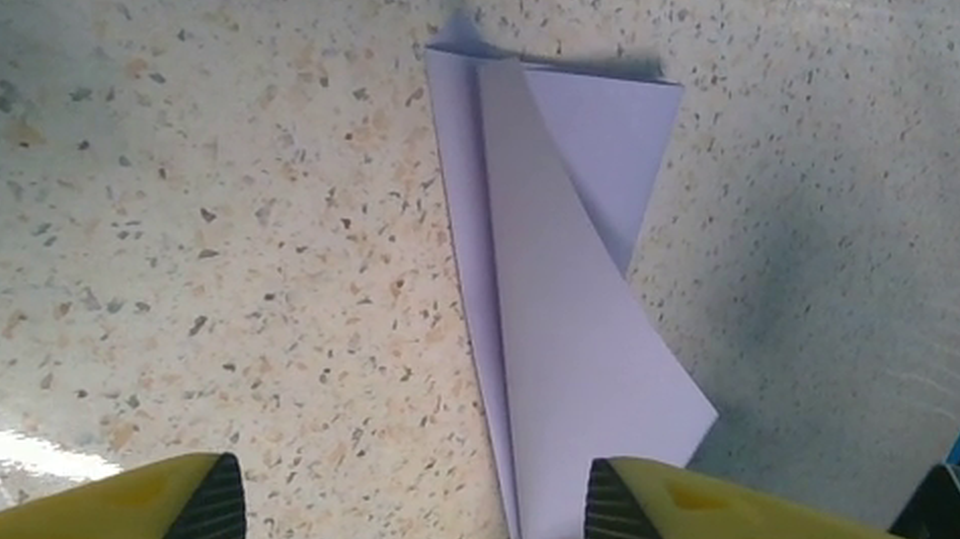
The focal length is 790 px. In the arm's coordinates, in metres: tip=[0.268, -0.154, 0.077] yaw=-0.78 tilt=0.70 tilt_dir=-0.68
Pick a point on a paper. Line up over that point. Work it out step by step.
Paper: at (549, 152)
Where the gripper would land: (174, 278)
Offset right in the picture ≈ 0.096 m
Offset up in the picture ≈ 0.004 m
Picture right, in the arm's axes = (cos(yaw), sin(yaw)) = (cos(-0.78), sin(-0.78)) = (0.711, -0.703)
Picture up, in the arm's axes = (-sin(yaw), cos(yaw)) = (0.703, 0.711)
Move = offset right * picture right + offset up * picture up = 0.096 * (0.711, -0.703) + 0.004 * (0.703, 0.711) = (0.071, -0.065) m
Goal = tip + move = (0.268, -0.154) + (0.071, -0.065) = (0.339, -0.219) m
Length of the move = sqrt(0.071^2 + (-0.065)^2) = 0.096 m
Lined up before moving (within 0.02 m)? 0.096 >= 0.02, so no
